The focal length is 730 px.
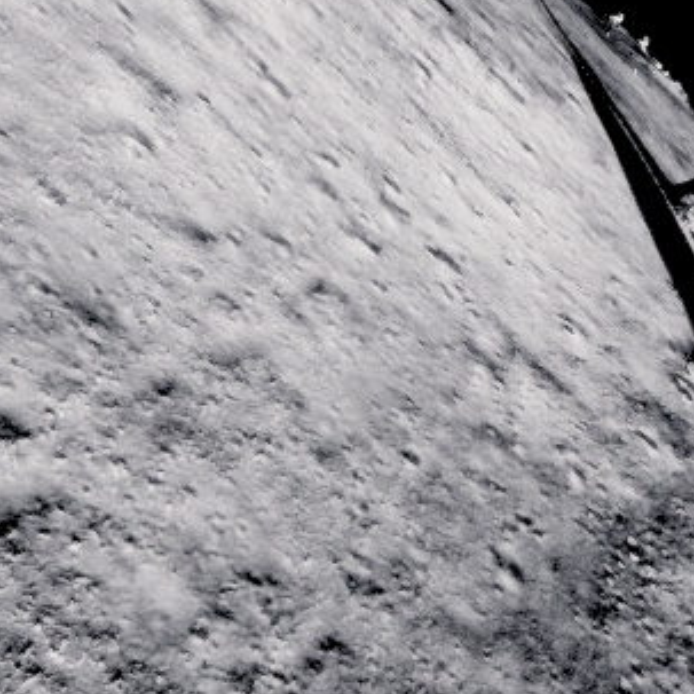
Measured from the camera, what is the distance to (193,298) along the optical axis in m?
11.4

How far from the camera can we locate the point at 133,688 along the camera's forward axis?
8577 millimetres

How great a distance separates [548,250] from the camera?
2222cm

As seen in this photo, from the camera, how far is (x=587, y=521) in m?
17.0

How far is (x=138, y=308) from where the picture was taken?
1053cm

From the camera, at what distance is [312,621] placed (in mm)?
10772

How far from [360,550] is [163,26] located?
9789 mm

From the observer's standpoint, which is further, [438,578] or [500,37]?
[500,37]

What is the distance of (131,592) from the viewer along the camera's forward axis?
8951mm

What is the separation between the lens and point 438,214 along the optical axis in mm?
18335

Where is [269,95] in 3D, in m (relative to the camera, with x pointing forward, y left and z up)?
(14.77, 1.62, 5.32)

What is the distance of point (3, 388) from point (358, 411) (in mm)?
6221

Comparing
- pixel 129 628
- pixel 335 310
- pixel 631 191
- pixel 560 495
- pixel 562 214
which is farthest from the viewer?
pixel 631 191

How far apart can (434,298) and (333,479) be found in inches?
232

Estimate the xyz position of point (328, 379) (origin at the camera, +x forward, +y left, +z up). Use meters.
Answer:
(13.04, 0.29, -0.46)

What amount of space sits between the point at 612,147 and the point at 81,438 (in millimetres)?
30984

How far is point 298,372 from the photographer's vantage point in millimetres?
12574

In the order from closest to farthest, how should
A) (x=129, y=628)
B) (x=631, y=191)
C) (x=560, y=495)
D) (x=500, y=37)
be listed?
(x=129, y=628) → (x=560, y=495) → (x=500, y=37) → (x=631, y=191)

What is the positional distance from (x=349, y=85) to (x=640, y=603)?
44.5 ft

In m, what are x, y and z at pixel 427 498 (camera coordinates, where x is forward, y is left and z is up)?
(13.68, -1.47, -2.57)

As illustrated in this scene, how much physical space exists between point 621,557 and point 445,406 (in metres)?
5.82

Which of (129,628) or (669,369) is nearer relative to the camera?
(129,628)
